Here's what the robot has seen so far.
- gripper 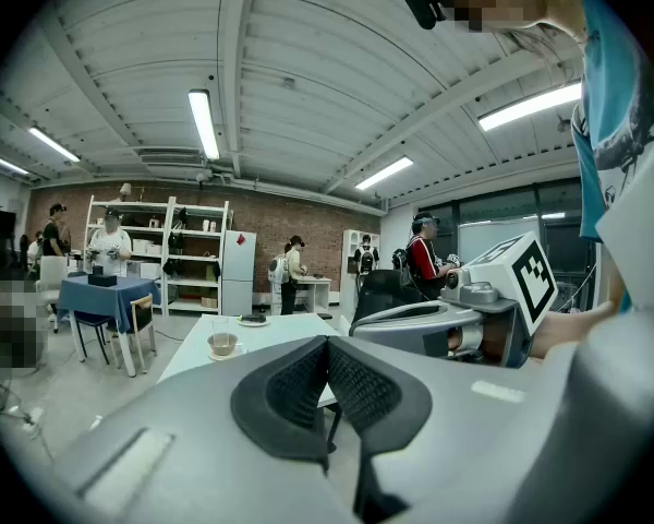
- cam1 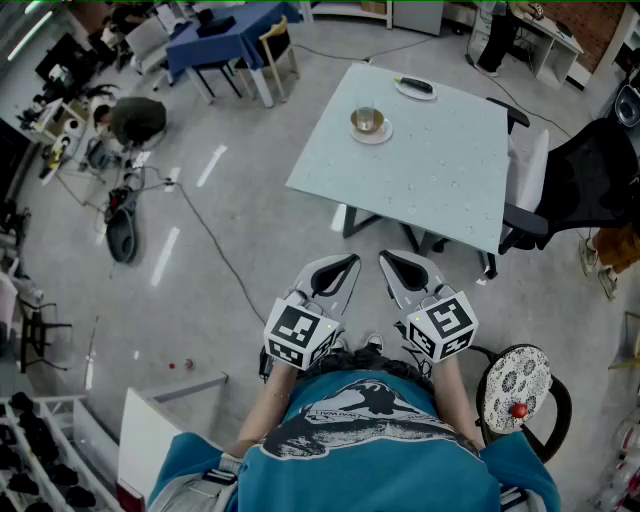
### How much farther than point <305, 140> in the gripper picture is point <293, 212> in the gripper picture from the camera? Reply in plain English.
Around 1.47 meters deeper.

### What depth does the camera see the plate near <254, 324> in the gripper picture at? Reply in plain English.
It's roughly 0.79 meters from the lens.

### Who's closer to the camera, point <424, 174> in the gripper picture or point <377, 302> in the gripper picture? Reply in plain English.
The closer one is point <377, 302> in the gripper picture.

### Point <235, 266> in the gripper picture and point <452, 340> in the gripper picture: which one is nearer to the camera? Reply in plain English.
Going with point <452, 340> in the gripper picture.

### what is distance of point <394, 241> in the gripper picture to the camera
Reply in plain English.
Estimated at 4.18 meters.

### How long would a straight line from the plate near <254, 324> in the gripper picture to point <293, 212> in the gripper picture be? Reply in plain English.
About 3.15 meters, straight-line.

